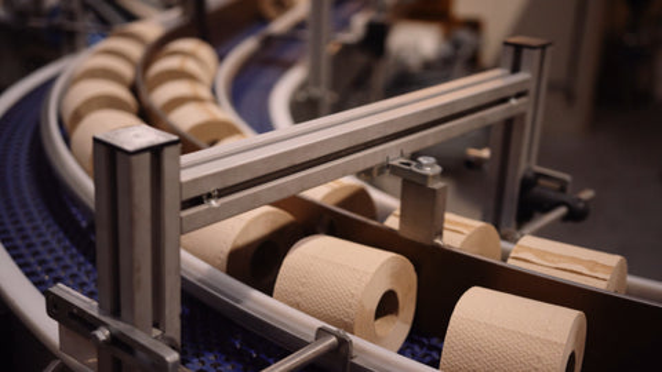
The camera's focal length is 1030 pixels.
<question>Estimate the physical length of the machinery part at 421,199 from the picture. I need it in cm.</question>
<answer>9.2 centimeters</answer>
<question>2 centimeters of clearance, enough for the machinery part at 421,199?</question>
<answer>no</answer>
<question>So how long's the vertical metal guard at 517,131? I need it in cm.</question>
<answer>28.2 centimeters</answer>
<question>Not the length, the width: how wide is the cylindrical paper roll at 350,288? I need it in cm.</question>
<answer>8.9 centimeters</answer>
